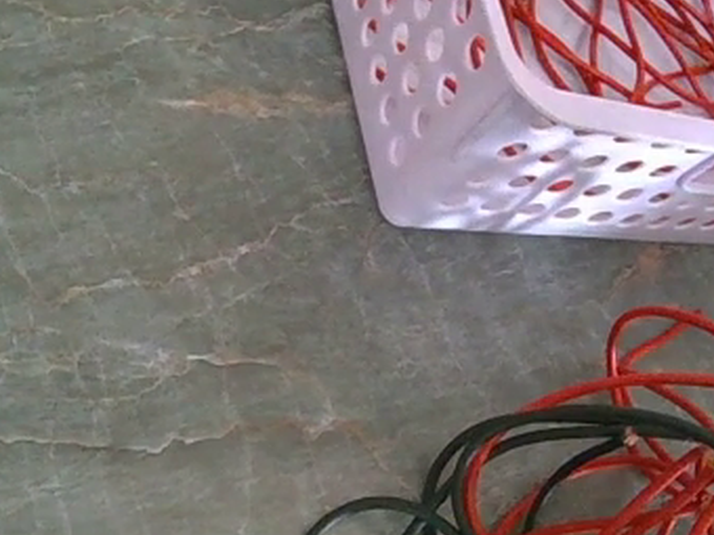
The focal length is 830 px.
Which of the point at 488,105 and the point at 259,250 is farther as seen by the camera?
the point at 259,250

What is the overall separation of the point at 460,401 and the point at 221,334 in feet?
0.24

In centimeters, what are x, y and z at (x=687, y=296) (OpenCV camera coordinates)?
(13.0, 1.1, 31.3)

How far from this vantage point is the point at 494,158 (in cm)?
22.0

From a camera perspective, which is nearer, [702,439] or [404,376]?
[702,439]

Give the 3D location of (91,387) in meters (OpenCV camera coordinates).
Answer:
(-0.062, 0.028, 0.200)

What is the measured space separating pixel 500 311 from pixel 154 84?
0.13m

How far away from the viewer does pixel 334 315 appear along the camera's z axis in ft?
0.78

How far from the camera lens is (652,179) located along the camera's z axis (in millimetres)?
249

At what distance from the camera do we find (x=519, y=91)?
19.0 centimetres

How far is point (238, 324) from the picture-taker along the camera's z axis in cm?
22.4

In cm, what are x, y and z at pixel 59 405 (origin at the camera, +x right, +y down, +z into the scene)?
(-6.8, 3.2, 19.5)

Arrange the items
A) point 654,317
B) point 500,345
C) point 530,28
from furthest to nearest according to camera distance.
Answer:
point 530,28 → point 654,317 → point 500,345

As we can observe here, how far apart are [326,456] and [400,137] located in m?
0.10

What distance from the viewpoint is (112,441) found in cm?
19.6

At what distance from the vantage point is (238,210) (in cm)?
24.0

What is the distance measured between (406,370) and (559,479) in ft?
0.18

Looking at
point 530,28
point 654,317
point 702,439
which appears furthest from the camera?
point 530,28

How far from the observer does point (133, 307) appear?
21.3cm

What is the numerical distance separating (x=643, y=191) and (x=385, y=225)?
83mm

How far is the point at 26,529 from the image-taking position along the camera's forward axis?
0.591 ft

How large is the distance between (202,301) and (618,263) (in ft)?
0.53
